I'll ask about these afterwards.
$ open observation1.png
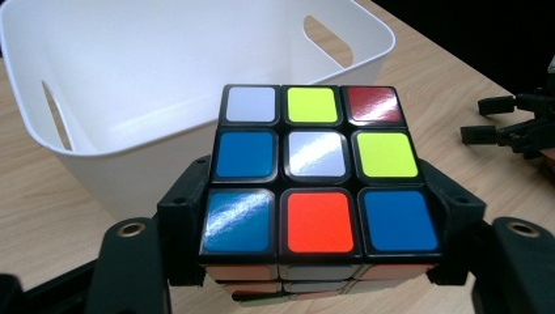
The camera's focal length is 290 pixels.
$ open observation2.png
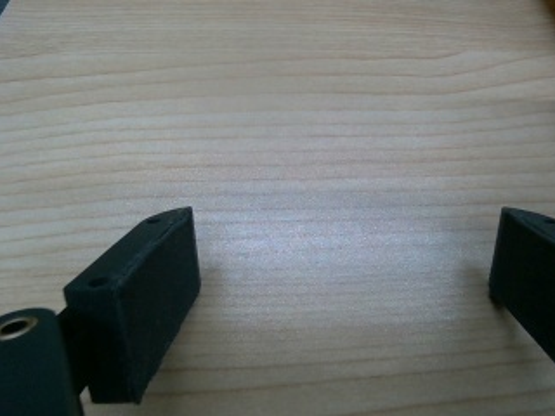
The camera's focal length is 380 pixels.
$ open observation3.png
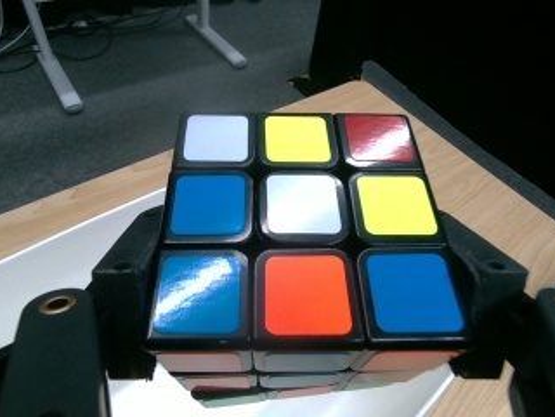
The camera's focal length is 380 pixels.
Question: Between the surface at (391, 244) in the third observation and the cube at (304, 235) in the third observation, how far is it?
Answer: Roughly 1.8cm.

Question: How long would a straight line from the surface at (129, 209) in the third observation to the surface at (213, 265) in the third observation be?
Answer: About 17.0cm apart.

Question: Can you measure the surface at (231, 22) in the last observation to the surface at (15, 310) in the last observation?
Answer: 209.3cm or so.

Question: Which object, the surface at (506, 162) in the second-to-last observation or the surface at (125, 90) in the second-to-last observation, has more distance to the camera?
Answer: The surface at (125, 90) in the second-to-last observation.

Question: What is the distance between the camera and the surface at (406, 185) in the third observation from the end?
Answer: Depth: 7.8cm.

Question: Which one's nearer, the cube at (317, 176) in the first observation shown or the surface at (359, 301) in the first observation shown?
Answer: The cube at (317, 176) in the first observation shown is closer.

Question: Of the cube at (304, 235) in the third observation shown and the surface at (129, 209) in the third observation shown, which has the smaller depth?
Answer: That's the cube at (304, 235) in the third observation shown.

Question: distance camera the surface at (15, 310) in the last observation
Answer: It's roughly 21.3cm from the lens.

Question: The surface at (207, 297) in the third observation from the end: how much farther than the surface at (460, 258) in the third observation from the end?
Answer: I'd say 16.3cm.

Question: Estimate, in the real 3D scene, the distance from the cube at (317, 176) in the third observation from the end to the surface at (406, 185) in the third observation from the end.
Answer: I get 2.4cm.

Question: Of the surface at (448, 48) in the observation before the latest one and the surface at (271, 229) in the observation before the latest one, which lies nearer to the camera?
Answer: That's the surface at (271, 229) in the observation before the latest one.

